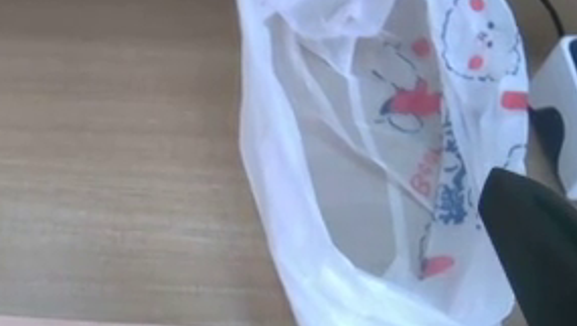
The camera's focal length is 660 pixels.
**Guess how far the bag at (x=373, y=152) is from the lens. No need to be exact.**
I'd estimate 0.55 meters.

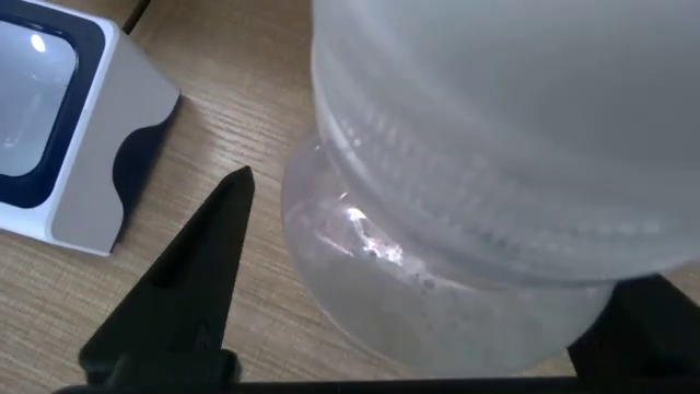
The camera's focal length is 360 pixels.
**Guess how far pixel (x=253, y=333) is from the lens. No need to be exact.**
I'd estimate 0.20 meters.

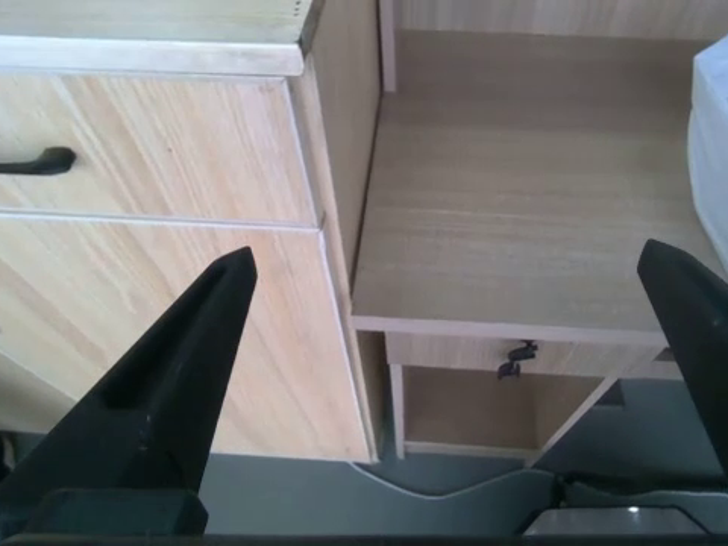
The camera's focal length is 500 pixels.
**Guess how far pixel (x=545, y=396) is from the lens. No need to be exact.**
I'd estimate 0.91 meters.

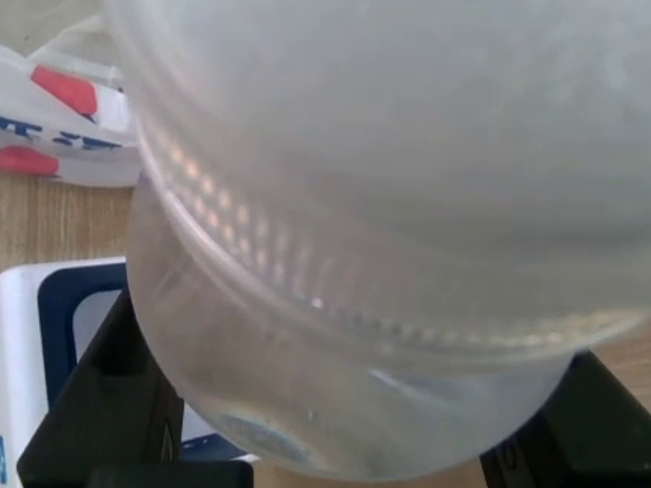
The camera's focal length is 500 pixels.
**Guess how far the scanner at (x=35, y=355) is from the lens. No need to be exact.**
I'd estimate 0.16 meters.

